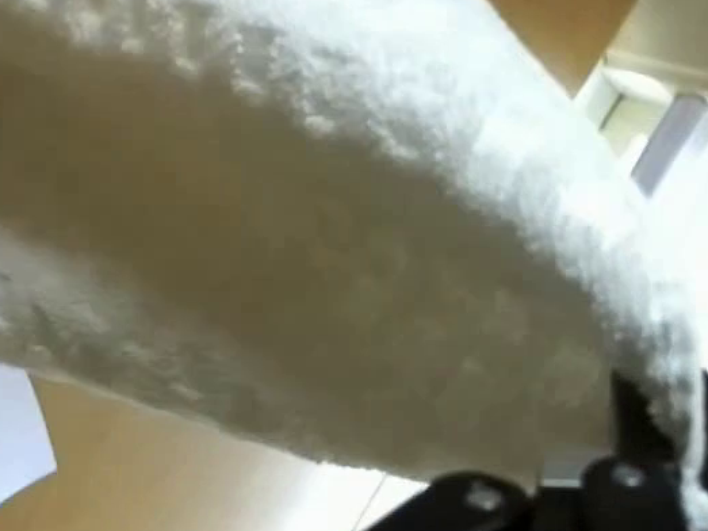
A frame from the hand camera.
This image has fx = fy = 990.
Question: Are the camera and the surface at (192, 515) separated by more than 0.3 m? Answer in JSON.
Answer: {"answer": true}

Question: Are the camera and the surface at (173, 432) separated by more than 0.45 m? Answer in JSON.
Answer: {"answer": true}

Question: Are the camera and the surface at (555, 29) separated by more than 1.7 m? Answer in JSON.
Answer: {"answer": false}

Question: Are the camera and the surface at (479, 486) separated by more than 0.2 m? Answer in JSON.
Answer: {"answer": false}

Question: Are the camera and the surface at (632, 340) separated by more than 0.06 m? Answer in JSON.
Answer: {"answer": true}

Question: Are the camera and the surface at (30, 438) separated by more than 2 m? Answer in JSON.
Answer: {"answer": false}

